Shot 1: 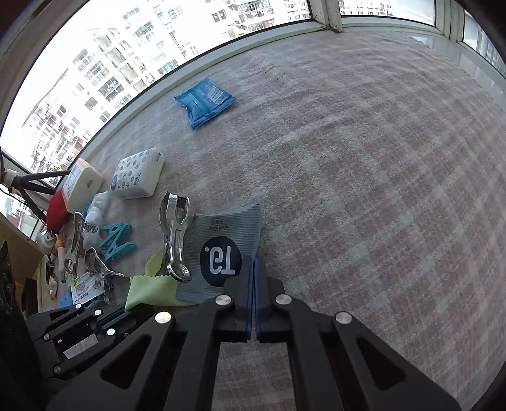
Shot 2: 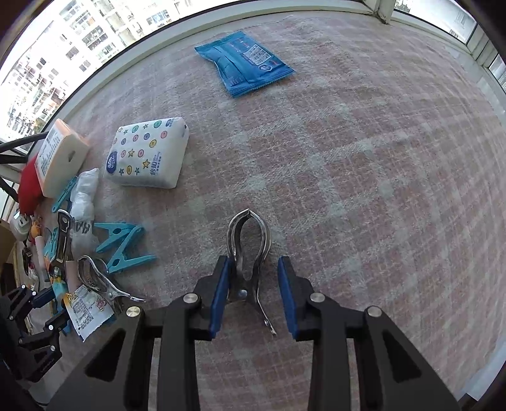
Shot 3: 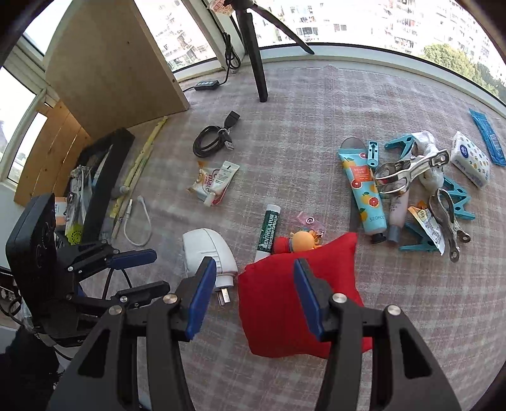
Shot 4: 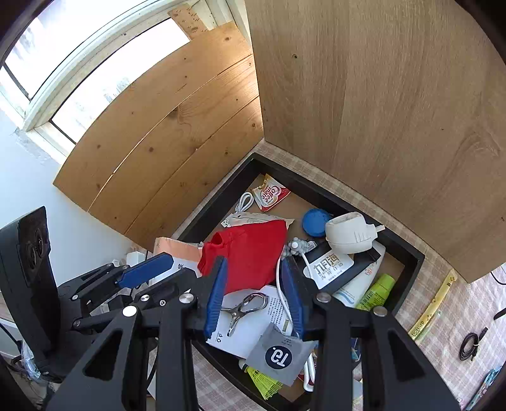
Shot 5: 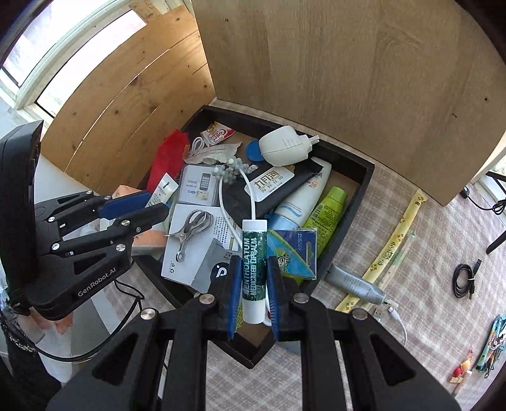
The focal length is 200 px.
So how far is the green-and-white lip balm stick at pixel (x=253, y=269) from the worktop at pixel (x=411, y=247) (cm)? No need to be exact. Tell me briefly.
Around 27 cm.
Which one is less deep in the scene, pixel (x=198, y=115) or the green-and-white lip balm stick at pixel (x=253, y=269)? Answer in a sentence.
The green-and-white lip balm stick at pixel (x=253, y=269) is nearer.
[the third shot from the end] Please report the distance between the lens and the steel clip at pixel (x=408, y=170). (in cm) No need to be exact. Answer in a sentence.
It's about 15 cm away.
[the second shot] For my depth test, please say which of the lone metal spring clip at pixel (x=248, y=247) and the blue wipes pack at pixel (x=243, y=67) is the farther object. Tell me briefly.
The blue wipes pack, by depth.
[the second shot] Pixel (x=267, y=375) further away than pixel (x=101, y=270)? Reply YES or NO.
NO
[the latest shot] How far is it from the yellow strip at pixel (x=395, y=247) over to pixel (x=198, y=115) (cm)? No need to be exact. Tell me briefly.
Looks like 43 cm.
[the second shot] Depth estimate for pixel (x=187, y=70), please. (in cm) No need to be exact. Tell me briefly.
Maybe 18 cm.
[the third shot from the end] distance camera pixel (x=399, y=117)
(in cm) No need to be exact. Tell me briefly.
20 cm from the camera.
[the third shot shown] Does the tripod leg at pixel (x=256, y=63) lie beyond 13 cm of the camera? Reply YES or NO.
YES
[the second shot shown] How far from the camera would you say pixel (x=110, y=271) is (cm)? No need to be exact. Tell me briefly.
Depth: 13 cm.
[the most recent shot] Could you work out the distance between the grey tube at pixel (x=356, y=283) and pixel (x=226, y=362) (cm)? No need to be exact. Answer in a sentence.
They're about 23 cm apart.
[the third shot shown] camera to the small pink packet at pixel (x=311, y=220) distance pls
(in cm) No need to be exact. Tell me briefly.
Around 20 cm.
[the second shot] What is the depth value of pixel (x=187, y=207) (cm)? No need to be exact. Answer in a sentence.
It's roughly 14 cm from the lens.
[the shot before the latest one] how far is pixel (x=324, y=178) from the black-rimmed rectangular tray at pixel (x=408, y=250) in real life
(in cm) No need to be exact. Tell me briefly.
approx 20 cm
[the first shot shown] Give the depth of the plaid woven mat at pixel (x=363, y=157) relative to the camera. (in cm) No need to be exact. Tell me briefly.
Estimated at 14 cm.
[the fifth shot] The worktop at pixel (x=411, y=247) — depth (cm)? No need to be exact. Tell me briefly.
Roughly 22 cm from the viewpoint.
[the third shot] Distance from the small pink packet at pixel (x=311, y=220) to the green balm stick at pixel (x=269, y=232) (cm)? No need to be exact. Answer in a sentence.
They're about 5 cm apart.
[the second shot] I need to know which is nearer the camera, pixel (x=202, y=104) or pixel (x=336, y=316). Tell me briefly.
pixel (x=336, y=316)
